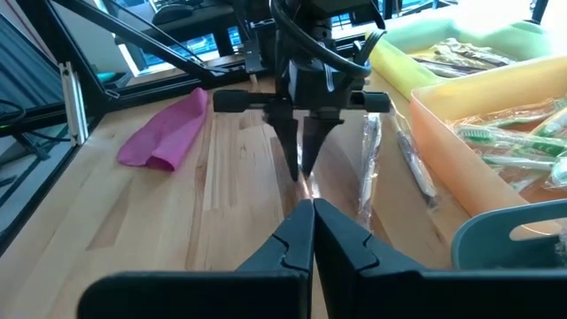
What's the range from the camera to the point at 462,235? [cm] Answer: About 16.2cm.
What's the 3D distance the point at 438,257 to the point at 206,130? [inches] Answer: About 14.1in.
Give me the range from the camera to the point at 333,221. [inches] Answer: 3.3in.
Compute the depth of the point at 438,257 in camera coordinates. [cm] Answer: Somewhere near 23.0cm.
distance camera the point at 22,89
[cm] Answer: 225.6cm, roughly.
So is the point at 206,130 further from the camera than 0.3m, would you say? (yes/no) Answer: yes
